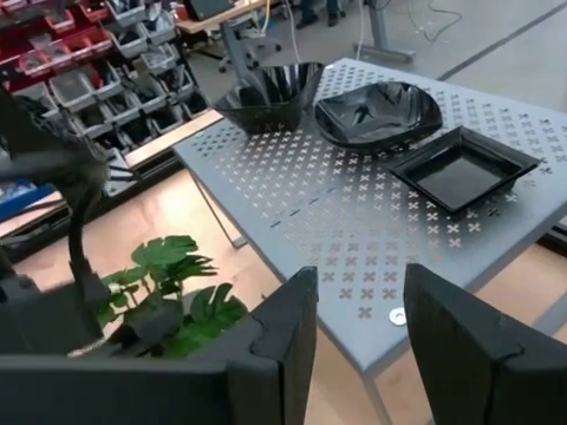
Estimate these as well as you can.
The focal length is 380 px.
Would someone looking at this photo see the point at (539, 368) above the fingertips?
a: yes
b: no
b: no
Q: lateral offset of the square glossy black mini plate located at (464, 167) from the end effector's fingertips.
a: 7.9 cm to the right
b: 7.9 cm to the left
a: 7.9 cm to the right
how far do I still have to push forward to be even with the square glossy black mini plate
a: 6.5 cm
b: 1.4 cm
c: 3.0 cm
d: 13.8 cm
d: 13.8 cm
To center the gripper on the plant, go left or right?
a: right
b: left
b: left
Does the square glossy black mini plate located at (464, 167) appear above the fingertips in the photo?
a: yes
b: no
a: yes
